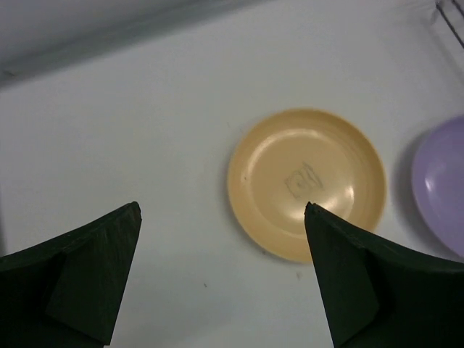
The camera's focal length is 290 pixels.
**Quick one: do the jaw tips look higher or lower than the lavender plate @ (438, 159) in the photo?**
Lower

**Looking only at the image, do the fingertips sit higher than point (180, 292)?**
Yes

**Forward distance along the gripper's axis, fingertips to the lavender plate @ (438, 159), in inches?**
6.7 inches

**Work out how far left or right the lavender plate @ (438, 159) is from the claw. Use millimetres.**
Right 277 millimetres

